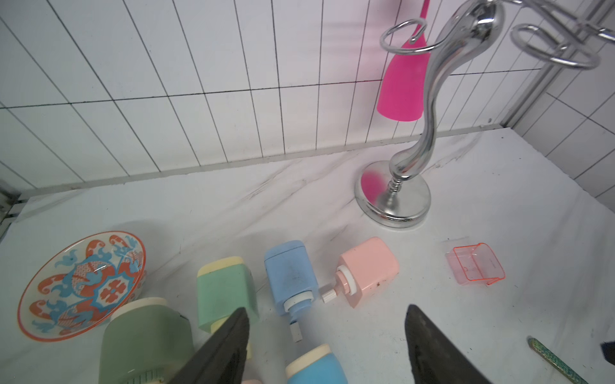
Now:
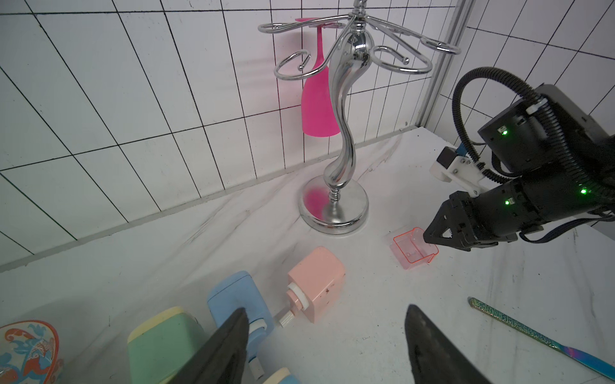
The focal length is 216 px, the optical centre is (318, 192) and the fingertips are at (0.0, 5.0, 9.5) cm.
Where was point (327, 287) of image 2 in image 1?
[378, 280]
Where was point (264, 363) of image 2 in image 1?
[304, 329]
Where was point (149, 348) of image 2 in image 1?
[214, 287]
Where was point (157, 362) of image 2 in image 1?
[219, 301]
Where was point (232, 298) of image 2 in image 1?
[287, 264]
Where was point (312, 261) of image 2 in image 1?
[366, 250]
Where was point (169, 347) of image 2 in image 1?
[230, 291]
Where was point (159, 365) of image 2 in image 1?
[220, 304]
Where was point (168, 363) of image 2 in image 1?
[228, 304]
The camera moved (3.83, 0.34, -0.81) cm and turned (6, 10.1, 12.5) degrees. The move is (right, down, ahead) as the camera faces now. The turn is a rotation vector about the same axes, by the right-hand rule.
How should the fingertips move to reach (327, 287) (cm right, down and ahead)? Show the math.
In image 1: (378, 280)
Lens distortion: small
Without the rotation = (378, 280) rotated by (-6, -10.1, -12.5) degrees = (360, 292)
Parallax in x = 360 - 327 = 33 px
Pixels from centre = 360 - 318 = 42 px
Depth = (focal length * move right - pixels from centre * move ahead) / parallax = (216 * 3.83 - 42 * (-0.81)) / 33 = (827.28 - (-34.02)) / 33 = 861.3 / 33 = 26.1 cm
Right of the camera ~ 1.1 cm
Down from the camera ~ 10.7 cm
Offset = (right, down, depth) - fingertips = (1.1, 10.7, 26.1) - (0.0, 5.0, 9.5) = (1.1, 5.7, 16.6) cm
Between the fingers? no
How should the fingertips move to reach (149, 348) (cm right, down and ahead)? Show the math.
In image 1: (214, 287)
Lens distortion: small
Without the rotation = (214, 287) rotated by (-6, -10.1, -12.5) degrees = (185, 356)
Parallax in x = 185 - 149 = 36 px
Pixels from centre = 185 - 318 = -133 px
Depth = (focal length * move right - pixels from centre * move ahead) / parallax = (216 * 3.83 - (-133) * (-0.81)) / 36 = (827.28 - 107.73) / 36 = 719.55 / 36 = 20.0 cm
Right of the camera ~ -15.8 cm
Down from the camera ~ 13.6 cm
Offset = (right, down, depth) - fingertips = (-15.8, 13.6, 20.0) - (0.0, 5.0, 9.5) = (-15.8, 8.6, 10.5) cm
Between the fingers? no
